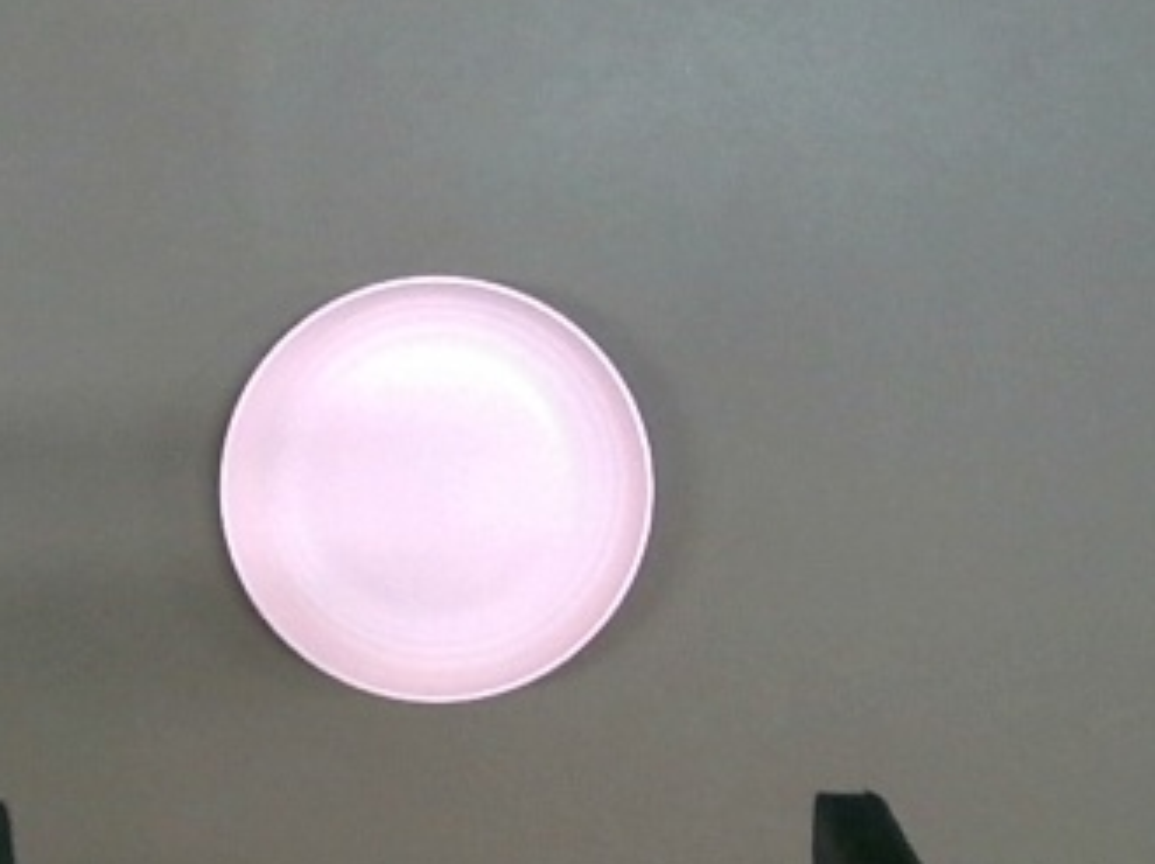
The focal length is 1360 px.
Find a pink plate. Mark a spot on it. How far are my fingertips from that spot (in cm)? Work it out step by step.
Where the fingertips would meet: at (416, 823), depth: about 16.4 cm
Pink plate: at (439, 487), depth: about 63.5 cm
Forward = object depth - fingertip depth = 63.5 - 16.4 = 47.1 cm
Right of the fingertips: about -2.0 cm
Down from the fingertips: about 1.4 cm
Total distance = sqrt(forward^2 + right^2 + down^2) = sqrt(47.1^2 + (-2.0)^2 + 1.4^2) = 47.2 cm
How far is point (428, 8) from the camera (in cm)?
62.2
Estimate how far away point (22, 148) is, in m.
0.626
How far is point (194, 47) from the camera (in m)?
0.623
